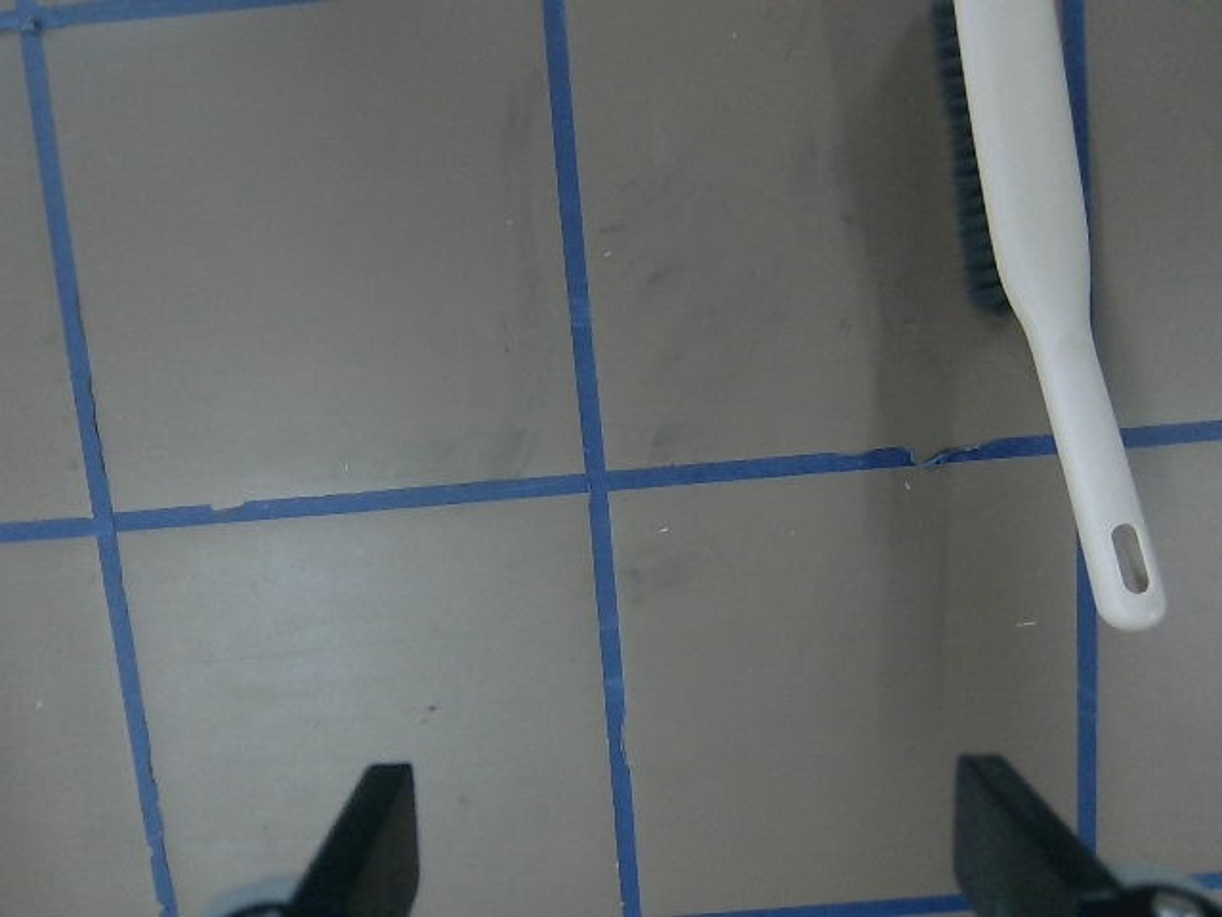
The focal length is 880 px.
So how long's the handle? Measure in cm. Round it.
approximately 12 centimeters
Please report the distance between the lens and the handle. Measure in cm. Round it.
approximately 35 centimeters
